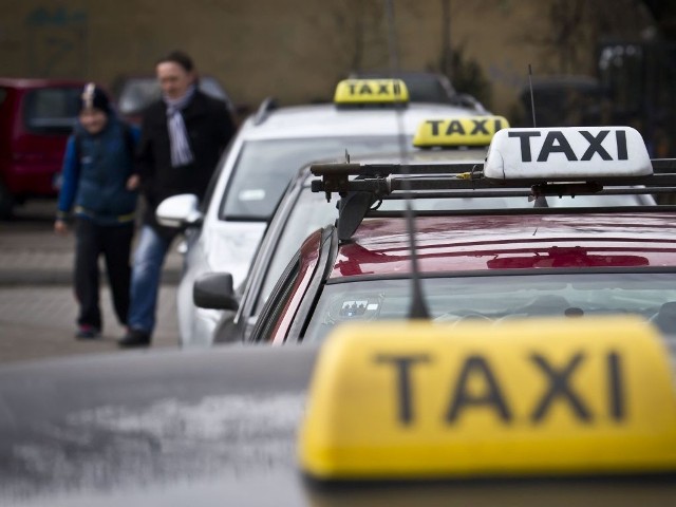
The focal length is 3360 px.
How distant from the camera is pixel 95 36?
58781 mm

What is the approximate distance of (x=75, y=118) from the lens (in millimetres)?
39094

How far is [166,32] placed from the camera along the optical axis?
58906mm

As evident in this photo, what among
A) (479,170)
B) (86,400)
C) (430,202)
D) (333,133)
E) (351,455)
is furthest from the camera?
(333,133)

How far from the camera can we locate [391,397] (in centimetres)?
264

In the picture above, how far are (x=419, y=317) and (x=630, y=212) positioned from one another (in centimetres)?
494

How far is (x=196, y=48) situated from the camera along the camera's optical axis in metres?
58.8

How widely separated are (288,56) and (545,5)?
5255 millimetres

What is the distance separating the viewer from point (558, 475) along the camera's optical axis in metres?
2.64

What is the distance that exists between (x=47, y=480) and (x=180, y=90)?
17137 mm

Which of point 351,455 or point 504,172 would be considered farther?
point 504,172

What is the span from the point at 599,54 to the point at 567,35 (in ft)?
51.9

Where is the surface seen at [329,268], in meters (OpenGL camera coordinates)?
(-0.02, -0.03, -7.29)

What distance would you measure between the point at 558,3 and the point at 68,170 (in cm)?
3228

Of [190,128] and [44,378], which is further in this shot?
[190,128]

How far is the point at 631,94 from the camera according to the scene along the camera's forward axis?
36.4 meters

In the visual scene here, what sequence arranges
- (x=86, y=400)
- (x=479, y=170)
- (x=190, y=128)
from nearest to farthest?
(x=86, y=400) < (x=479, y=170) < (x=190, y=128)

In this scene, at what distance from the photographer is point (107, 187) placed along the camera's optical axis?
2117 centimetres

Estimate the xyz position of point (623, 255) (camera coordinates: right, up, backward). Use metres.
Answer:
(0.59, 0.00, -6.97)

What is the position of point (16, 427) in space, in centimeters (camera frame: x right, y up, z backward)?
(-28, -15, -294)

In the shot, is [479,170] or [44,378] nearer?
[44,378]

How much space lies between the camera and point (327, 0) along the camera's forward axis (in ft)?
194

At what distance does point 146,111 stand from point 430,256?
1277 cm
